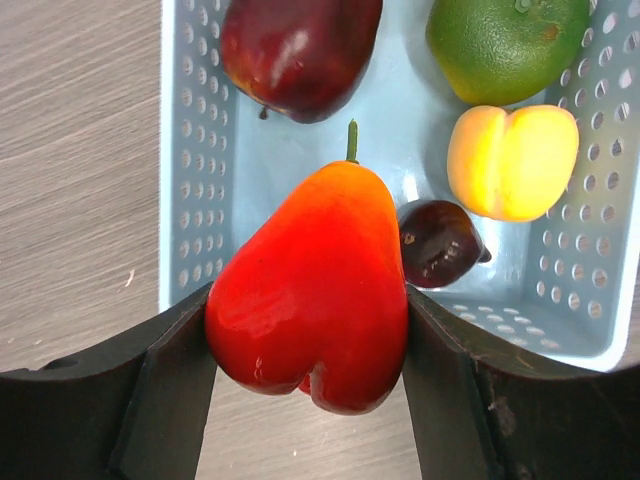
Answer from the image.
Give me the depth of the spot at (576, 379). 0.046 m.
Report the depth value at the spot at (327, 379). 0.103 m.
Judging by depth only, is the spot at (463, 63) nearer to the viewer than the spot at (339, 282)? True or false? False.
